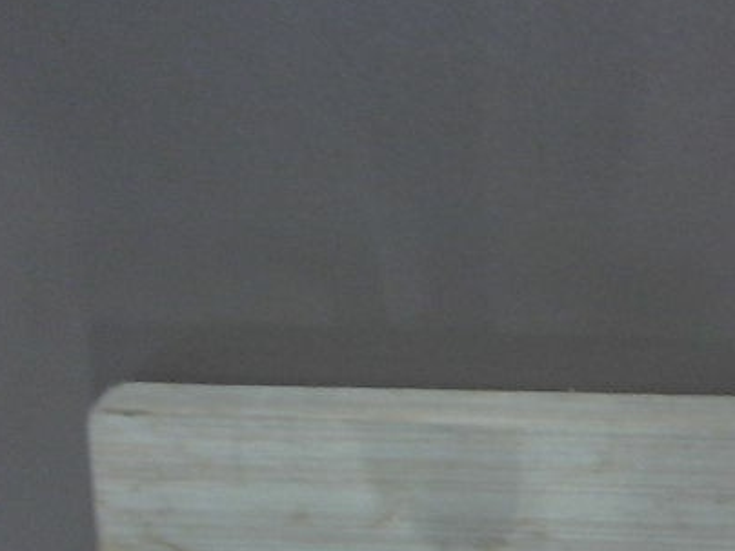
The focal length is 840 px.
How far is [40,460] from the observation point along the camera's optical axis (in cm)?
20.9

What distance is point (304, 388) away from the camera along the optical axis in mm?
193

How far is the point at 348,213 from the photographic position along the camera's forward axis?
0.625 ft

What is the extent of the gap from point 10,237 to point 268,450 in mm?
76

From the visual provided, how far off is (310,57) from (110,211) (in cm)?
5.7

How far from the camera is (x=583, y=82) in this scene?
18.1 centimetres

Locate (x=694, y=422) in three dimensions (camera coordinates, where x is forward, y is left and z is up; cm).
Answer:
(18.0, -7.2, -3.3)

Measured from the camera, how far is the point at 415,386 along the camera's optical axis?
198 millimetres

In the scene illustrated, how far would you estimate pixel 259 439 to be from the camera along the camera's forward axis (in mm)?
186

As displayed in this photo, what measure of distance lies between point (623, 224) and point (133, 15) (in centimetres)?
11.6

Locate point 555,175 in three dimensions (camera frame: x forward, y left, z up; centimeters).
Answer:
(18.5, -4.2, 2.2)

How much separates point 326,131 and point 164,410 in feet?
0.23

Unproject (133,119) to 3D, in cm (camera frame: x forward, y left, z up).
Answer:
(19.0, 5.1, 3.4)

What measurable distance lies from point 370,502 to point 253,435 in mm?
30

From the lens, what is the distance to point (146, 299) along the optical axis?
0.20 m

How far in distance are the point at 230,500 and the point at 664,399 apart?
0.330ft

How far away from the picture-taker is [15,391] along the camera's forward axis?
0.675 feet

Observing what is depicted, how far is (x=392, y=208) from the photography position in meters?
0.19
